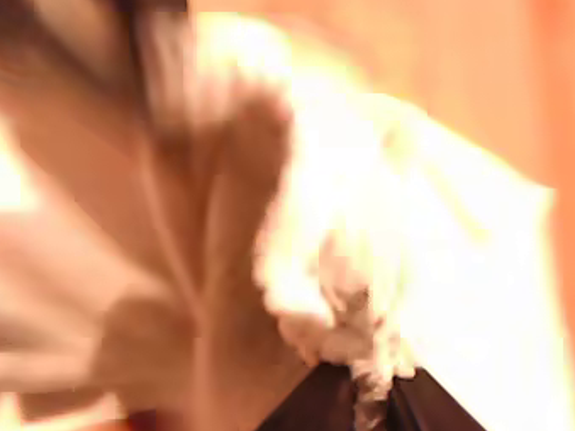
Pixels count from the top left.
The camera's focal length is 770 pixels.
pixel x=321, y=56 distance to camera: 35 centimeters
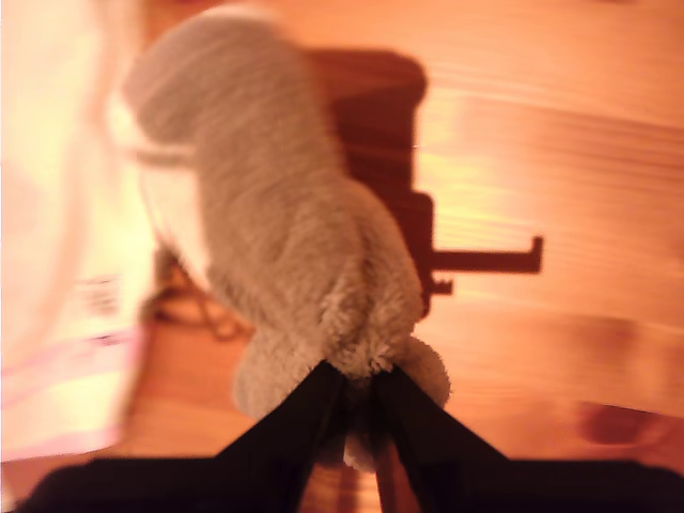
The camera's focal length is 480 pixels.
pixel x=450, y=59 distance to camera: 23 centimeters
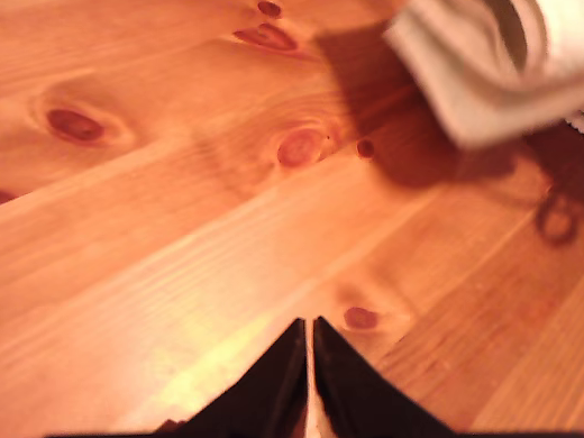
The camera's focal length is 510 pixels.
pixel x=139, y=427 distance to camera: 17 centimeters
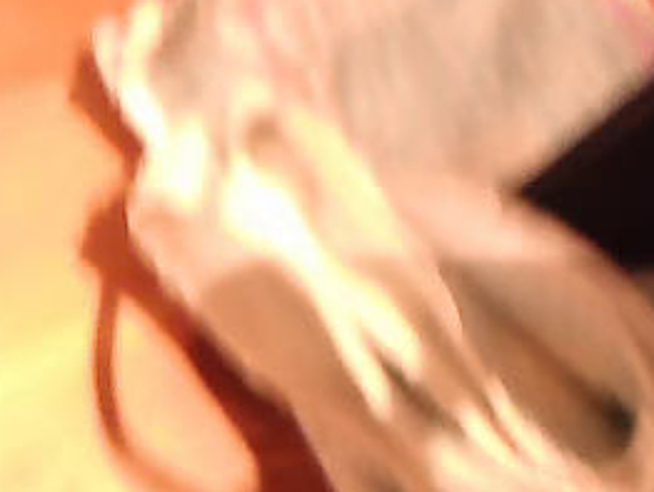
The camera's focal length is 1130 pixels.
pixel x=220, y=83 distance to camera: 22 centimeters
